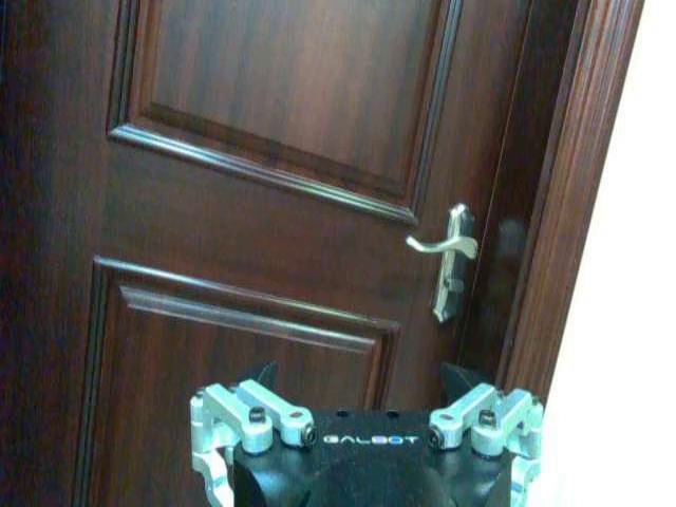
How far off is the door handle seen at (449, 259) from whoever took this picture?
55.1 cm.
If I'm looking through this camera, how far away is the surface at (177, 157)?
46.7 cm.
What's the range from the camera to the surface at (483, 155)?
55.3 cm.
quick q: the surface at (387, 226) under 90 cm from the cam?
Yes.
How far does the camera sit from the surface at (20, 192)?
43.6 cm.
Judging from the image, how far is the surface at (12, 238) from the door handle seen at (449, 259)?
60.5 cm.
